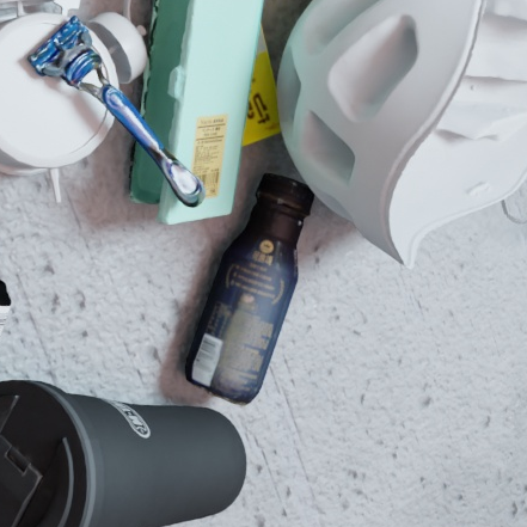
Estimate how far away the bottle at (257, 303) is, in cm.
77.4
